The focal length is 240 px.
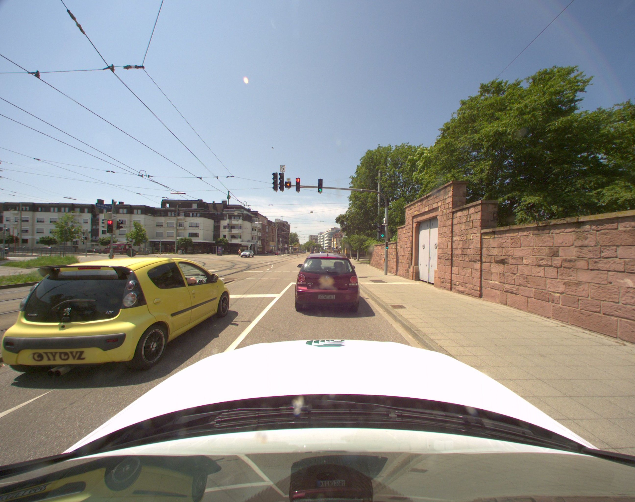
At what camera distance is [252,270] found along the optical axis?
18430 mm

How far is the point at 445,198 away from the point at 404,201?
54.0ft

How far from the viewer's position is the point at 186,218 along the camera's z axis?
65.6m

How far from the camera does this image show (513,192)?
483 inches

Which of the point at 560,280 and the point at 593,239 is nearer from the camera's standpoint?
the point at 593,239

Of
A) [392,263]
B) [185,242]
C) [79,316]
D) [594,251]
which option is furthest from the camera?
[185,242]

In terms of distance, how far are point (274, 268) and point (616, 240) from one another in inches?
776

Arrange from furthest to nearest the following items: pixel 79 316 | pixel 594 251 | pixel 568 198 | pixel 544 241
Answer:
pixel 568 198, pixel 544 241, pixel 594 251, pixel 79 316

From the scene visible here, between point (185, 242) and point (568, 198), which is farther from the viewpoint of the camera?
point (185, 242)

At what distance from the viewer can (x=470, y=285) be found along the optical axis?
23.9 ft

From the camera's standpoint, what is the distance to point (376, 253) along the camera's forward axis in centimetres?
2071

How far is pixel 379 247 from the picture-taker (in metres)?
19.7

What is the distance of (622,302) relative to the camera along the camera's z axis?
3.65m

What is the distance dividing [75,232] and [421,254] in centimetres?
7523

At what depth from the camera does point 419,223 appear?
11.9m

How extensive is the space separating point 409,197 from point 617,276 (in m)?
21.2

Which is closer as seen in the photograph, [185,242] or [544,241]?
[544,241]

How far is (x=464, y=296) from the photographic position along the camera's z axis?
7.30 metres

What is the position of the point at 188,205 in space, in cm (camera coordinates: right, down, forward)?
(-3865, -1252, 6856)

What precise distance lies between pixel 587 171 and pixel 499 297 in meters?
13.5

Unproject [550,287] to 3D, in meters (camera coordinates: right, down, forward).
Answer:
(4.60, 0.75, 4.79)

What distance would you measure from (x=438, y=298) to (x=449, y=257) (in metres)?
2.17

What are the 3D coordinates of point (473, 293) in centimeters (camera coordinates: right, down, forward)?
(455, 130, 714)
